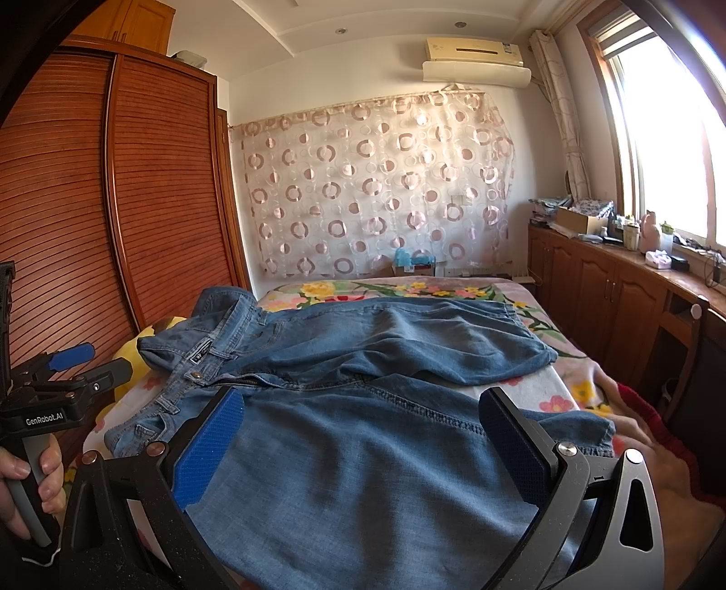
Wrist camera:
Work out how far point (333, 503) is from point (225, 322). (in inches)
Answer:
9.5
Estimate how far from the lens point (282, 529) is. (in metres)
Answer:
0.100
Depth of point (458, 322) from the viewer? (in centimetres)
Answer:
26.4
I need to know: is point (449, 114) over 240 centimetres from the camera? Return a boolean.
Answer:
false
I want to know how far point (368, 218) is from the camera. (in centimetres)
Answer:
203.4
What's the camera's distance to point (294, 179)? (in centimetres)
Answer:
200.7
